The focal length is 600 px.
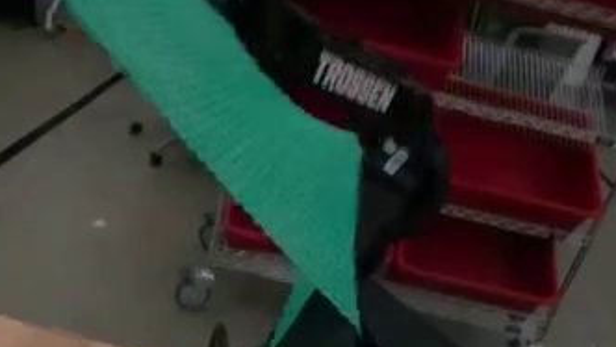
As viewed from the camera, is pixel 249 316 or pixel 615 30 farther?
pixel 249 316

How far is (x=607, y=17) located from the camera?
1.647 meters

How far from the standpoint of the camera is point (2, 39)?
13.811 ft

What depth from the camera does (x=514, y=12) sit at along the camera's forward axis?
172.2 centimetres

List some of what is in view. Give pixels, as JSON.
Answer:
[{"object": "ribbon", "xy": [179, 32]}]

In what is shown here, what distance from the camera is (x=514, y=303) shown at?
201.5 centimetres

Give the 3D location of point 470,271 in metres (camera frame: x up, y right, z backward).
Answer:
(-0.335, 0.548, -2.032)

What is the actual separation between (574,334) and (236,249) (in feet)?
4.907

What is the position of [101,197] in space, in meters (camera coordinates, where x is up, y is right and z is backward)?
(-0.109, -0.914, -2.622)

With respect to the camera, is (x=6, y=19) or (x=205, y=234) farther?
(x=6, y=19)

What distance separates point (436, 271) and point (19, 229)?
1.572 meters

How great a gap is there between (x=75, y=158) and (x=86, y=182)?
0.794 ft

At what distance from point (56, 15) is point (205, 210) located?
2.794 meters

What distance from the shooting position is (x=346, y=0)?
178.5 centimetres

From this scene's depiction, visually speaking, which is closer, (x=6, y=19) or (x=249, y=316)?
(x=249, y=316)

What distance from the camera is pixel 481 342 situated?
2.251 metres

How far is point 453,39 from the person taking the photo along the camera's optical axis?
1.758m

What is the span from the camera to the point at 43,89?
11.665 feet
